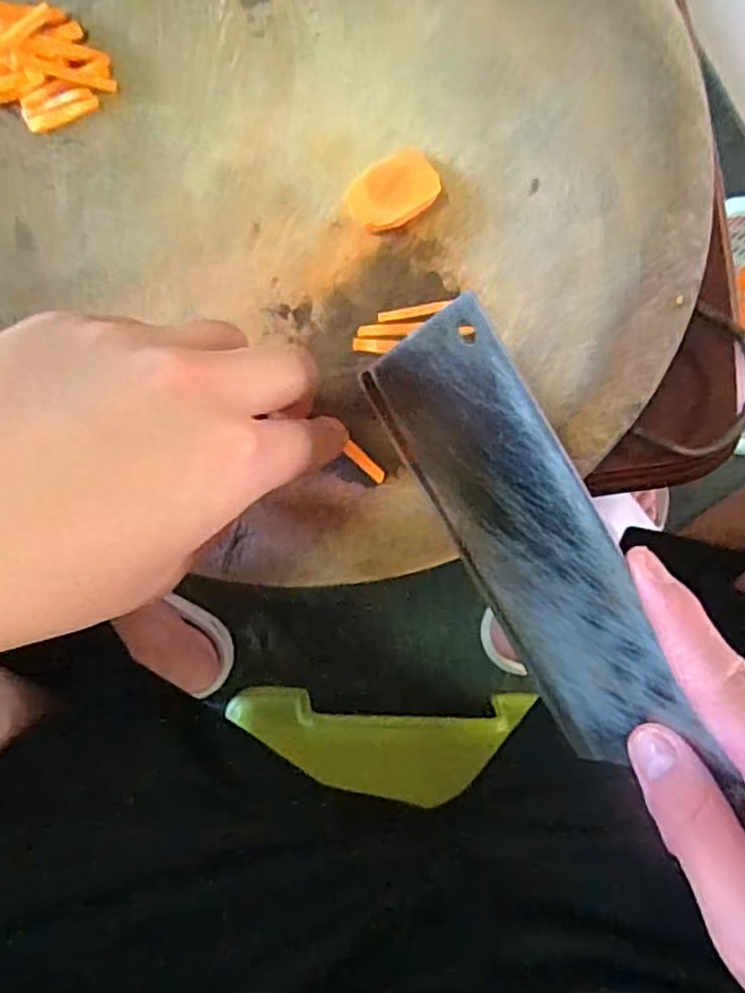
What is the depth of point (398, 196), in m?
0.283
